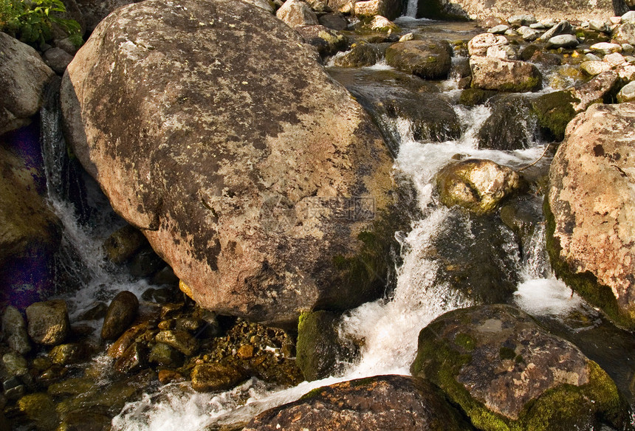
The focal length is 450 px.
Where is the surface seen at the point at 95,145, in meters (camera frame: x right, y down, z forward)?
(-3.44, -1.08, 6.91)

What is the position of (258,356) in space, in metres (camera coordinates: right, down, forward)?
(-0.78, 1.89, 5.96)

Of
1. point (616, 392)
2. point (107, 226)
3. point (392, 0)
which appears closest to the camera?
point (616, 392)

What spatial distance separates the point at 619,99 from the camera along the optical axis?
28.9 feet

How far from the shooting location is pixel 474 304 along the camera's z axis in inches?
222

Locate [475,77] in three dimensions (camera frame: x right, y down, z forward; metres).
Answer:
(3.53, -3.09, 9.94)

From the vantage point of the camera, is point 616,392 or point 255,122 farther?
point 255,122

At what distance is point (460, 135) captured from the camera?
345 inches

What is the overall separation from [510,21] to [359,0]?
5.77 m

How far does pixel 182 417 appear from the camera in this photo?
5.13 m

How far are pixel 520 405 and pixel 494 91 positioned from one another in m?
7.60

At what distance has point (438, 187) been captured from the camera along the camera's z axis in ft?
23.2

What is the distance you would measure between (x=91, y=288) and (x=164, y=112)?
3.22 metres

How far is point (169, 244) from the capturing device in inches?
243

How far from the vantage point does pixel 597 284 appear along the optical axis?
5.56 metres

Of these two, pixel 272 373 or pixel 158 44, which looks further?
pixel 158 44

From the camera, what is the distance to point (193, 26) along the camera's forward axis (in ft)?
24.4

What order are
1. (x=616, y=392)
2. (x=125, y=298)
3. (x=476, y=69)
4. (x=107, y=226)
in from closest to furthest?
1. (x=616, y=392)
2. (x=125, y=298)
3. (x=107, y=226)
4. (x=476, y=69)

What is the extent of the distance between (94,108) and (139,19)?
1.63 m

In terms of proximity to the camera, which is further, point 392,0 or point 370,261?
point 392,0

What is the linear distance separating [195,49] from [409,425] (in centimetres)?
622

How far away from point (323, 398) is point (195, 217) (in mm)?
2957

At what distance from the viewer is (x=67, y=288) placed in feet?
23.4
